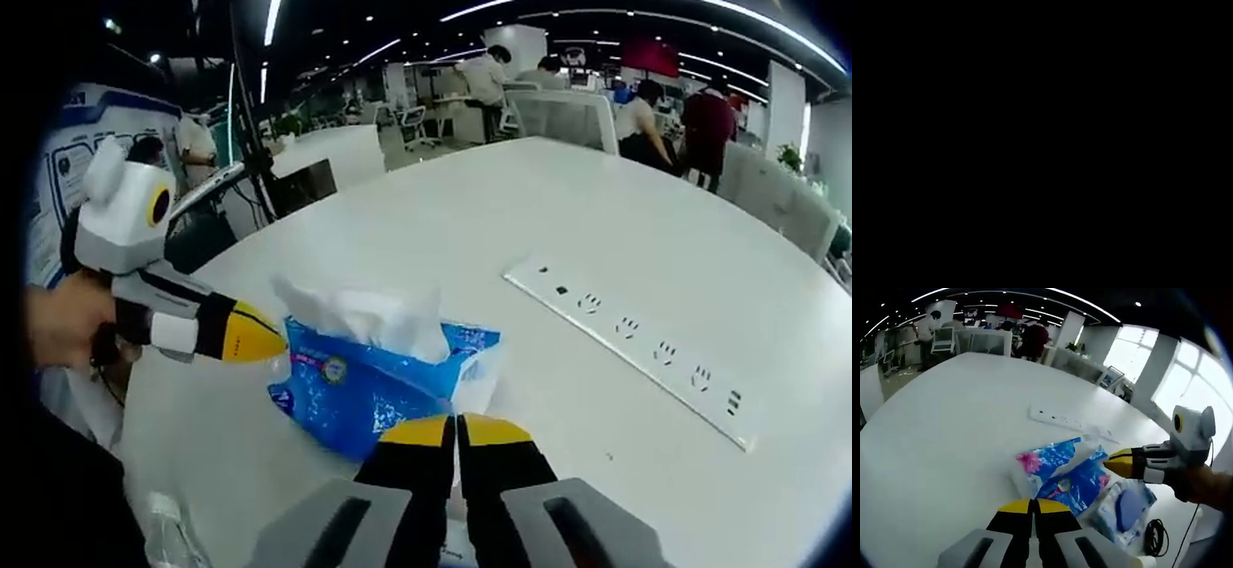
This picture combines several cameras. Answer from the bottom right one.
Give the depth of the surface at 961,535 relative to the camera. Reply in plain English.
Around 9.4 centimeters.
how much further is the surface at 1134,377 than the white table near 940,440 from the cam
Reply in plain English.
Estimated 241.0 centimeters.
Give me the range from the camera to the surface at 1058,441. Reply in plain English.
26.9 centimeters.
